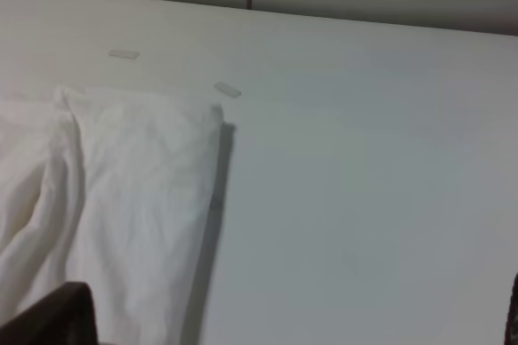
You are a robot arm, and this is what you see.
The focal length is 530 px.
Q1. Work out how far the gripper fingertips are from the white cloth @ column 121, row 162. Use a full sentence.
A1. From the end effector fingertips to the white cloth @ column 121, row 162 it is 33.7cm.

